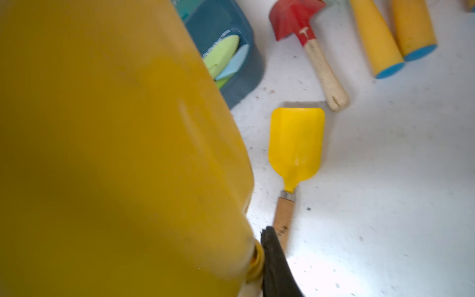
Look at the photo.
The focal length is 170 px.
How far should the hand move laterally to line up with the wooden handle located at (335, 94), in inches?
4.2 inches to the right
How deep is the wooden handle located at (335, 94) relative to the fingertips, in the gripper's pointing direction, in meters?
approx. 0.133 meters
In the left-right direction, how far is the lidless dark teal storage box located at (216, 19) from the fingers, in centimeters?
4.5 centimeters to the left
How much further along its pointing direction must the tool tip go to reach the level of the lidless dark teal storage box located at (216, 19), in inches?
approx. 11.0 inches
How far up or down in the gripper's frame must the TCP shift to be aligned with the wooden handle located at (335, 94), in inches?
2.0 inches up
